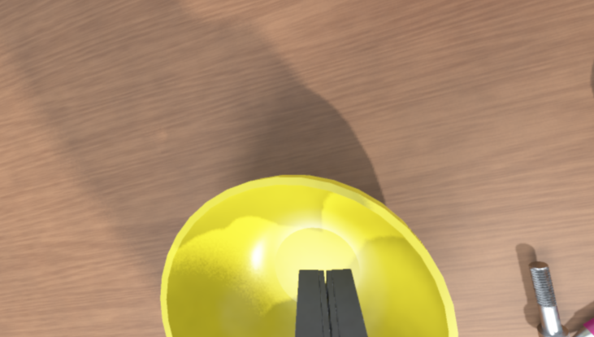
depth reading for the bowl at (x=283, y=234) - 7 inches
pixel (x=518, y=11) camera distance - 6 inches
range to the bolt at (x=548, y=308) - 6 inches
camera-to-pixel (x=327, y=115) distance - 7 inches
